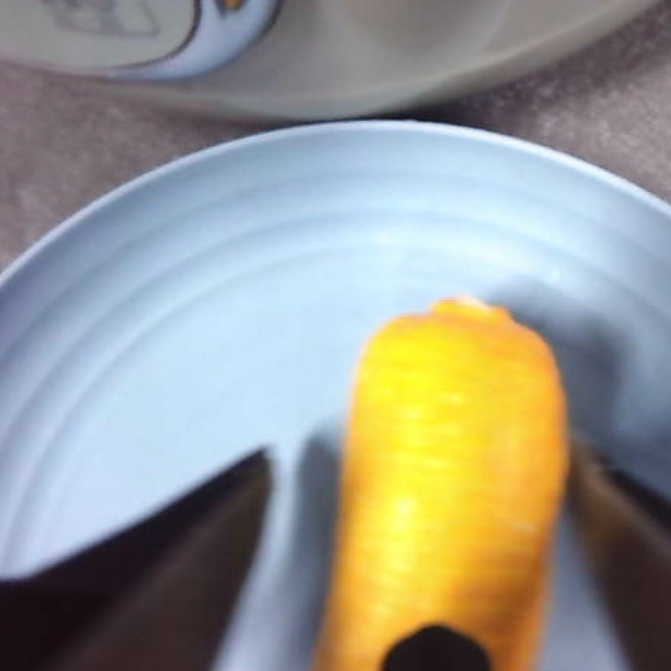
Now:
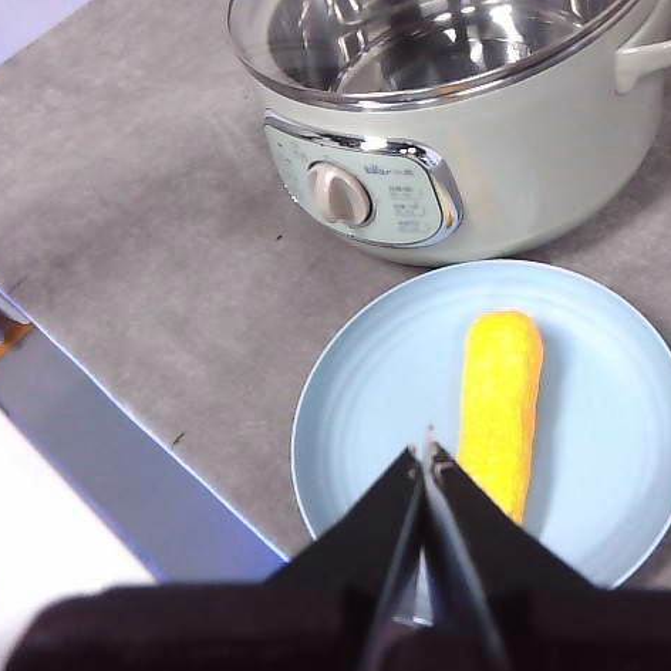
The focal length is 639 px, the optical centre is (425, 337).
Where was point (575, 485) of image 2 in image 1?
out of view
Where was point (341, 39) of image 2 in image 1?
out of view
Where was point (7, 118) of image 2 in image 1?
out of view
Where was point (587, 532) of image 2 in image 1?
out of view
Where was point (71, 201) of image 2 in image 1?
out of view
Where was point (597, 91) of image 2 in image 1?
out of view
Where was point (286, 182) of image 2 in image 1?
out of view
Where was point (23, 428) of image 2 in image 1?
out of view
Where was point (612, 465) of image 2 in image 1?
out of view
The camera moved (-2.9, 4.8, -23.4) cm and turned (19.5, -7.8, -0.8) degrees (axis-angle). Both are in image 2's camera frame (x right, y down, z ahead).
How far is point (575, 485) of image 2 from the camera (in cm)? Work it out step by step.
Same point in image 1: out of view, so can't triangulate
Estimated depth ≈ 31.4 cm
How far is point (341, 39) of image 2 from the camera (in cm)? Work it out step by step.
Same point in image 1: out of view, so can't triangulate
Estimated depth ≈ 44.0 cm
